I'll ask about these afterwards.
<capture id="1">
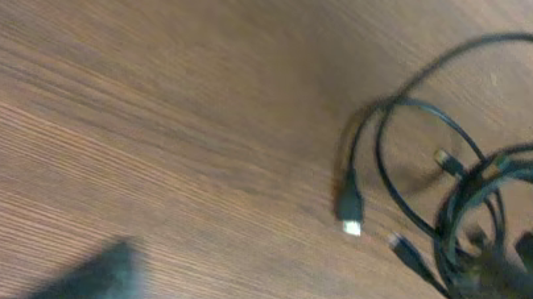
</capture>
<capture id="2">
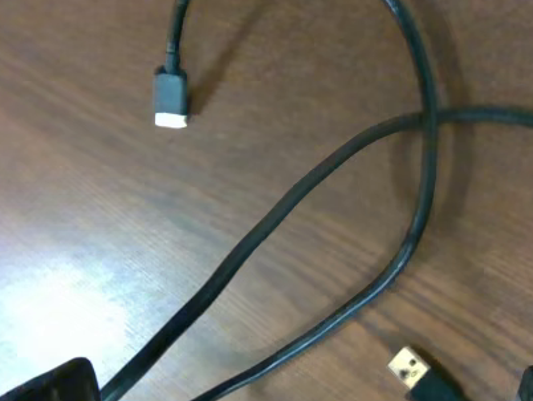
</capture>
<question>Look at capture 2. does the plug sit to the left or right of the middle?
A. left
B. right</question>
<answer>A.</answer>
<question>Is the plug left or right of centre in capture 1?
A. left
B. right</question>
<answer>B.</answer>
